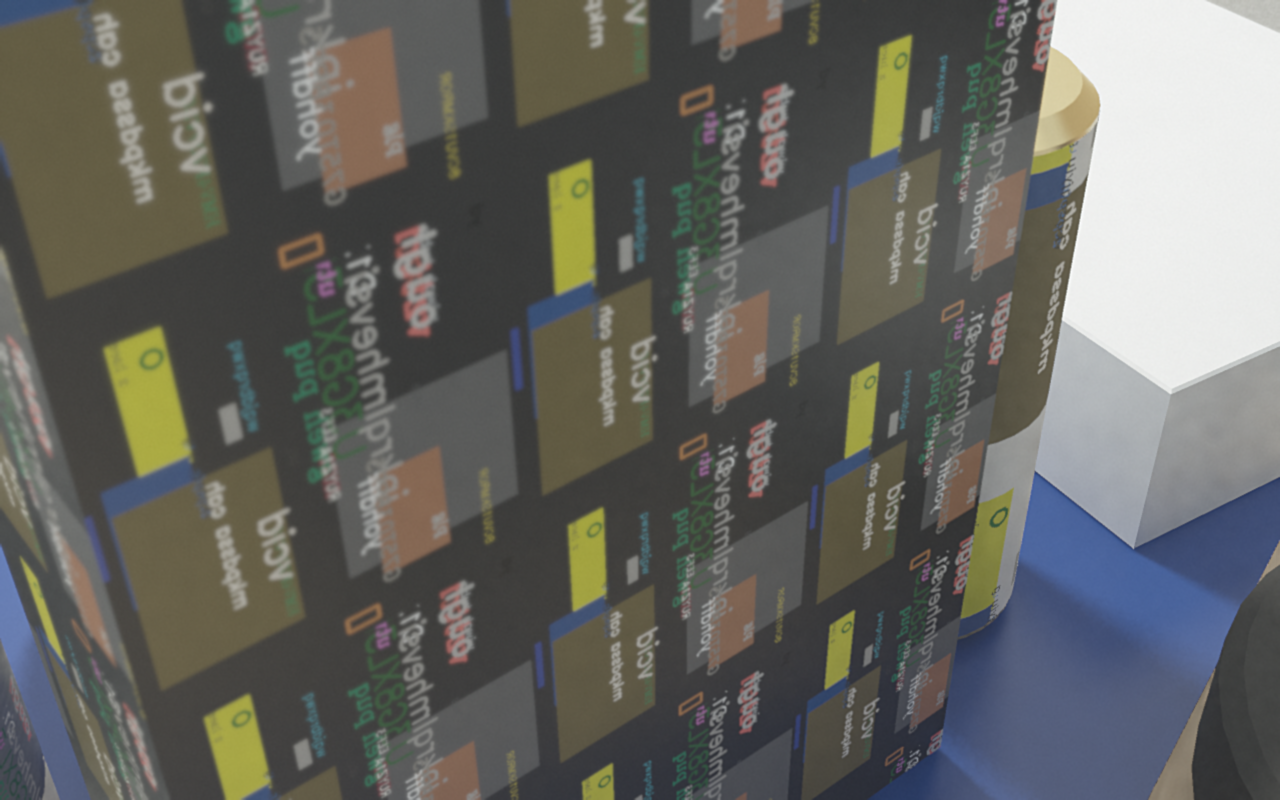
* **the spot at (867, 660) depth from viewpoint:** 29.7 cm
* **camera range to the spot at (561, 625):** 23.0 cm
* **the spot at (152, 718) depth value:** 18.7 cm
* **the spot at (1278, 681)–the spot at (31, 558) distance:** 23.3 cm
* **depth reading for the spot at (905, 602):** 29.5 cm
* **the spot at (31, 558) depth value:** 20.9 cm
